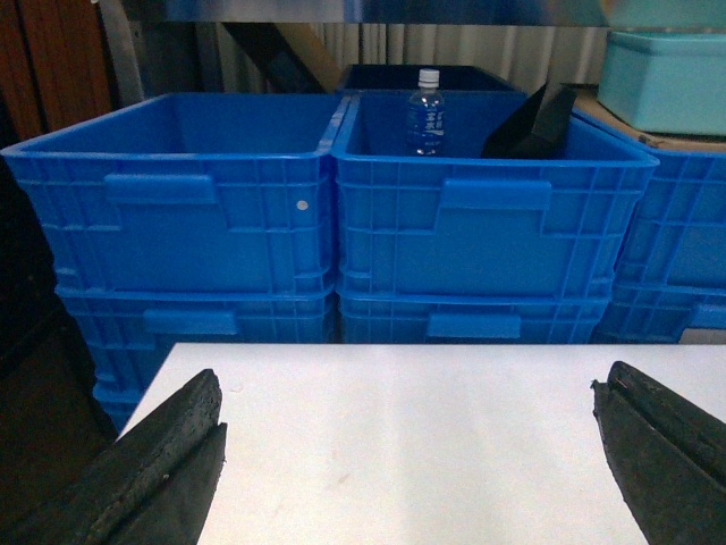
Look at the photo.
Depth of the white table @ [420, 442] from the viewer? Tell me briefly.
About 40.6 centimetres.
How far apart are the white table @ [420, 442] and the spot at pixel [327, 506] in real space, point to point? Answer in a sentence.
That's roughly 10.0 centimetres.
Could you estimate how far the spot at pixel [327, 506] is from the camera? Tell me briefly.
Roughly 35.0 centimetres.
Please tell me the depth of the spot at pixel [647, 137] as seen from the camera. Tell me briefly.
Around 51.4 centimetres.
What is the distance between the camera and the spot at pixel [397, 187]? Answer in a sentence.
The depth is 44.6 centimetres.
depth of the spot at pixel [255, 203] relative to the spot at pixel [191, 484], how much more
Tell me briefly.
Around 36.6 centimetres deeper.
